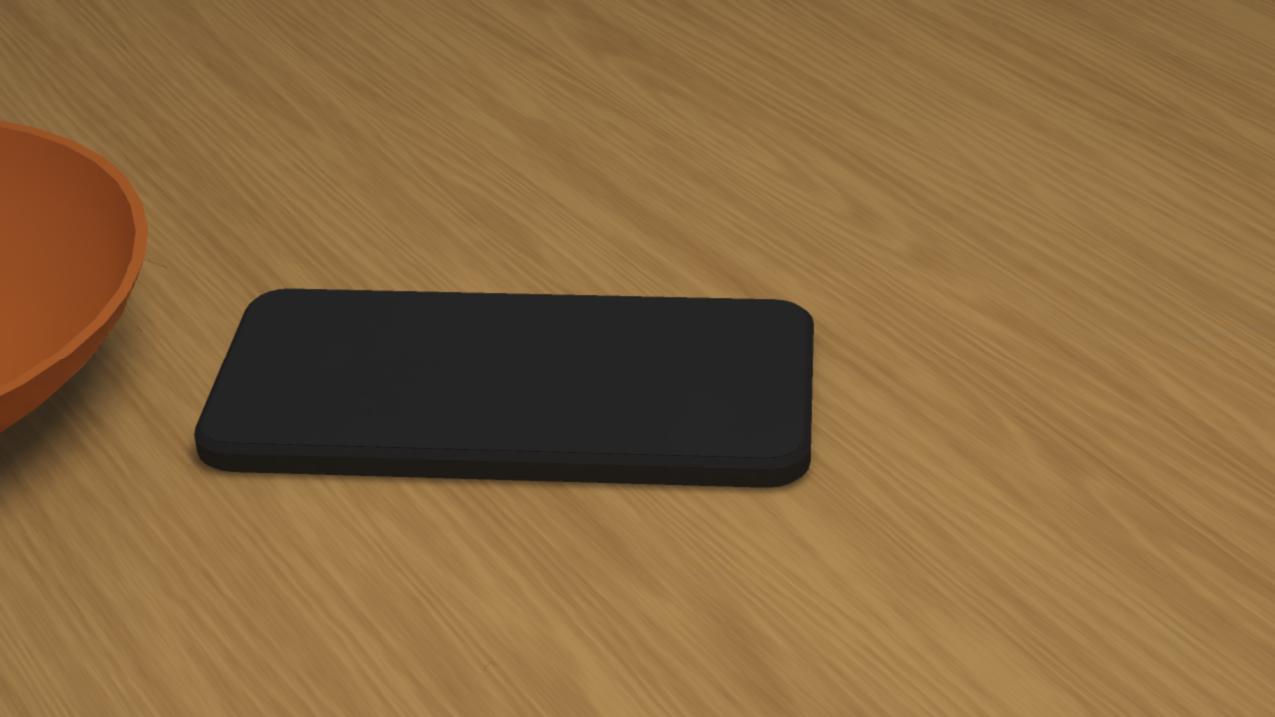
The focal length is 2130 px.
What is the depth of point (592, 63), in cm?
66.2
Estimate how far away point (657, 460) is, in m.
0.482
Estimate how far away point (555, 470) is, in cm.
48.5
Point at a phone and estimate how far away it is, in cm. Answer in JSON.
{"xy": [515, 387], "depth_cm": 50.6}
